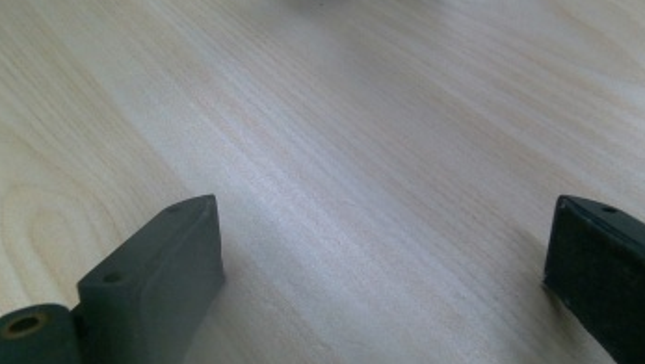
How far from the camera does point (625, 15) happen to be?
0.471ft

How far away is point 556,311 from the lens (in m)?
0.09

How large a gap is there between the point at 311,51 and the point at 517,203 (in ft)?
0.28

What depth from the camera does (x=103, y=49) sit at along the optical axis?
0.15 meters

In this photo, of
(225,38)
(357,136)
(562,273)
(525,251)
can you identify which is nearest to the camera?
(562,273)

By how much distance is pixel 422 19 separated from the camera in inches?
5.83

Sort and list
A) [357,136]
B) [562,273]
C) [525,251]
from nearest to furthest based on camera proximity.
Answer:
[562,273]
[525,251]
[357,136]

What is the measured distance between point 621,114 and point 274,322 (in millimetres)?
122

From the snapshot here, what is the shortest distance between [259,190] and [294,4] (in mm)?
81

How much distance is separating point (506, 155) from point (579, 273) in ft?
0.16

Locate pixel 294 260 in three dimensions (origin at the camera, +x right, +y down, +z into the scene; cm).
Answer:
(-0.7, 2.0, 10.5)

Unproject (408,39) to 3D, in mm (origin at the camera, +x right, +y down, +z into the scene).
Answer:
(31, -51, 143)

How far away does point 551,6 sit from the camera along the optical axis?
0.486 ft

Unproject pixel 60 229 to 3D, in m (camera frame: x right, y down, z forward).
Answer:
(-0.071, 0.013, 0.113)

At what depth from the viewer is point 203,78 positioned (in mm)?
139

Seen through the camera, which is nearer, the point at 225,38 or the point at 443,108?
the point at 443,108

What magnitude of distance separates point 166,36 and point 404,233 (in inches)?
4.40

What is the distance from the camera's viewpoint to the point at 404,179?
11.5cm

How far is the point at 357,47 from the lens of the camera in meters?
0.14

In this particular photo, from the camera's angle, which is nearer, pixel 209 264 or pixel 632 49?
pixel 209 264

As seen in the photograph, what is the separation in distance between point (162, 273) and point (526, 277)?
0.08m

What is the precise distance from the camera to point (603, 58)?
0.13 metres

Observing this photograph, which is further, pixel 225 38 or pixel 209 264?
pixel 225 38
